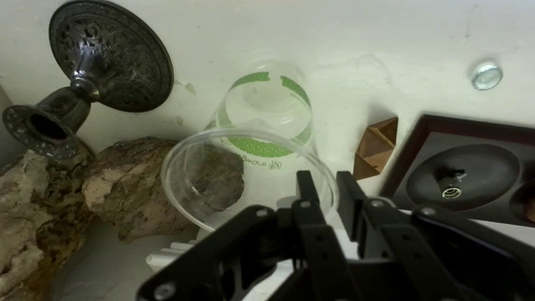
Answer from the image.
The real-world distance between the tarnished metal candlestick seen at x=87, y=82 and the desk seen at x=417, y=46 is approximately 8.7 inches.
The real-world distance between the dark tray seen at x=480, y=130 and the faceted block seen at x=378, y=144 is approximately 3.0 inches.
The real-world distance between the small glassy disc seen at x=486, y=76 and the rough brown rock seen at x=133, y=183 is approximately 10.7 inches.
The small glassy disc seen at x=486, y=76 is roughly 0.7 inches across.
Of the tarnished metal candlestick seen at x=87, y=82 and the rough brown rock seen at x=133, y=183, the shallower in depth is the tarnished metal candlestick.
